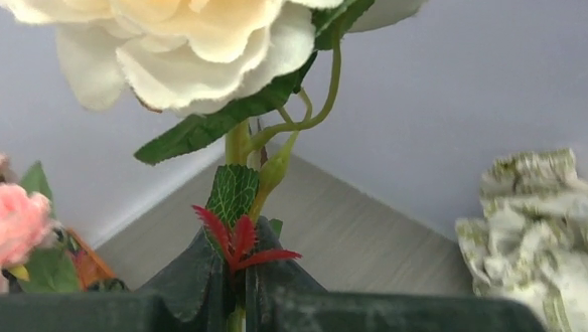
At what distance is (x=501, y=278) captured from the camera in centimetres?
48.9

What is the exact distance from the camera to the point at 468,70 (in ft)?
1.67

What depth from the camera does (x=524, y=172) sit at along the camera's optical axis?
1.682ft

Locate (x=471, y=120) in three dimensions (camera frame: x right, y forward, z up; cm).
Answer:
(20.8, 54.3, 5.4)

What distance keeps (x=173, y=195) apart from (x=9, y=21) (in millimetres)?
388

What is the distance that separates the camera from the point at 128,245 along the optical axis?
0.71m

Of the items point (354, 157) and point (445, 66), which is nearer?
point (445, 66)

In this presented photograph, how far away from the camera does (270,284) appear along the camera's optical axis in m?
0.09

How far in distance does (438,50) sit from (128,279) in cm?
54.8

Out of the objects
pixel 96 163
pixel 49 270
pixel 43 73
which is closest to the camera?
pixel 49 270

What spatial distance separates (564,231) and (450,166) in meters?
0.15

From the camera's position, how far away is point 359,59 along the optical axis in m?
0.61

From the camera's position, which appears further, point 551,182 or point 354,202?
point 354,202

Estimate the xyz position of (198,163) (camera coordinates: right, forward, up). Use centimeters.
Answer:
(-18.7, 83.7, 0.5)

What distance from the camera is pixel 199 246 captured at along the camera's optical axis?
108mm

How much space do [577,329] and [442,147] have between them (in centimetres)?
24.8

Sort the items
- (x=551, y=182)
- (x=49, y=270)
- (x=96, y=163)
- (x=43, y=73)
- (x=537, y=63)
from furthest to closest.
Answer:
1. (x=96, y=163)
2. (x=43, y=73)
3. (x=551, y=182)
4. (x=537, y=63)
5. (x=49, y=270)

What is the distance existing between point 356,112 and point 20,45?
48.2 cm

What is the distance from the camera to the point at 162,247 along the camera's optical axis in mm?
701

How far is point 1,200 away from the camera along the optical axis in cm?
23.4

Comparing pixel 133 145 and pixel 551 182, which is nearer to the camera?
pixel 551 182

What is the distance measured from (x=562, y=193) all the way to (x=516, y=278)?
4.03 inches

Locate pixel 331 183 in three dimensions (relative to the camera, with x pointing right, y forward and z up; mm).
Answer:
(62, 759, -30)
